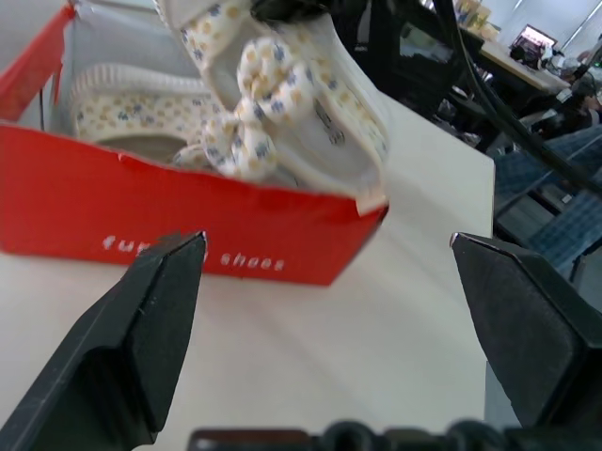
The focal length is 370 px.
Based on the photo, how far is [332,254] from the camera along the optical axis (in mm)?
216

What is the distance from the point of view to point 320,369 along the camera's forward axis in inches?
7.91

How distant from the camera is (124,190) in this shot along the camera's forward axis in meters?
0.158

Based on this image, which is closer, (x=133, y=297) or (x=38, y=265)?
(x=133, y=297)

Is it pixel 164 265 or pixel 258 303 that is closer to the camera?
pixel 164 265

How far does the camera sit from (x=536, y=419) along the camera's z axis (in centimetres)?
7.0

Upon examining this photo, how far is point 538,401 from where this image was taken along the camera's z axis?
2.72 inches

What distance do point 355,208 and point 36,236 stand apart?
6.01 inches

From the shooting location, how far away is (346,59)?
172mm

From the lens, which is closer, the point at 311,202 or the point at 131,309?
the point at 131,309

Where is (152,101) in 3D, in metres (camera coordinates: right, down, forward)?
(-0.103, -0.087, 0.257)

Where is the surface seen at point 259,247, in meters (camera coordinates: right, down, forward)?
(-0.022, 0.012, 0.200)

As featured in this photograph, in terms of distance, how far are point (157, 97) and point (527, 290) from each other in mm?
258

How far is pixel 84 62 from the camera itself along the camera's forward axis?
0.808 feet

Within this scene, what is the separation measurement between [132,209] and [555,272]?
6.22 inches

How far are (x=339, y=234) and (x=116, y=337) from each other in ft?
0.503

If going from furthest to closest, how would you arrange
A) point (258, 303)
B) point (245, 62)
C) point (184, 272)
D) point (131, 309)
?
1. point (258, 303)
2. point (245, 62)
3. point (184, 272)
4. point (131, 309)

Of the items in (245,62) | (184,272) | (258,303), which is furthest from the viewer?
(258,303)

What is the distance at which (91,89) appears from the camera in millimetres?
240

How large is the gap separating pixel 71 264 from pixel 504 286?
192mm

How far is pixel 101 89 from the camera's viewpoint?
0.796 feet

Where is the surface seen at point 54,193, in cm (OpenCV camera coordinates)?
(-10.3, -1.4, 15.4)

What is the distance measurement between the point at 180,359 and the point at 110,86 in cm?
22.6
